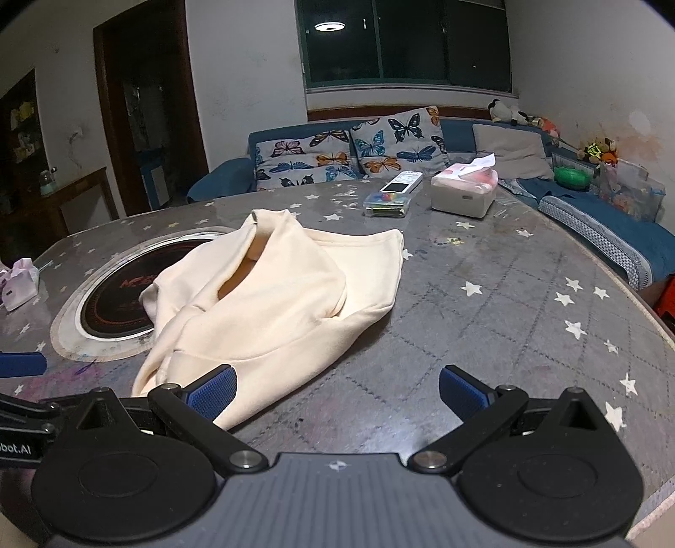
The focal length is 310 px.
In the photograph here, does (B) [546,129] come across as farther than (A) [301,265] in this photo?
Yes

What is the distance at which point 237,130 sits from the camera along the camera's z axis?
1951 millimetres

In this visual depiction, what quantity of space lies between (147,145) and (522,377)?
4.351 m

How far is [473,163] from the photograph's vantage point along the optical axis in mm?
462

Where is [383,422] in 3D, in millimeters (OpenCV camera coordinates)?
(29, 81, 182)

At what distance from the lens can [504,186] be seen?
166.2 cm

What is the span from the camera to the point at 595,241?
3.499 ft

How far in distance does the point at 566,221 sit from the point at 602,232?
0.753 feet

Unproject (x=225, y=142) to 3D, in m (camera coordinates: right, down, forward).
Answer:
(-0.813, -1.085, 1.995)

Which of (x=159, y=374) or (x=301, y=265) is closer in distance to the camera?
(x=159, y=374)

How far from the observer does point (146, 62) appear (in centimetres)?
229.0

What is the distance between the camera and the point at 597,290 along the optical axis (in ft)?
0.856

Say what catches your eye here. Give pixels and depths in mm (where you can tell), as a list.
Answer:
- small clear box (388, 205)
- remote (403, 184): 553 mm
- white tissue box (464, 190): 421 mm

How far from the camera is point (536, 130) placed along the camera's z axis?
184.8 cm

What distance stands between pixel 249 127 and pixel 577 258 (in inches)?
86.26

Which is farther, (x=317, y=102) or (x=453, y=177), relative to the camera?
(x=317, y=102)

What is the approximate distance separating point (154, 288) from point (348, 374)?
0.719 ft

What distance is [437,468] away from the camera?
5.3 cm
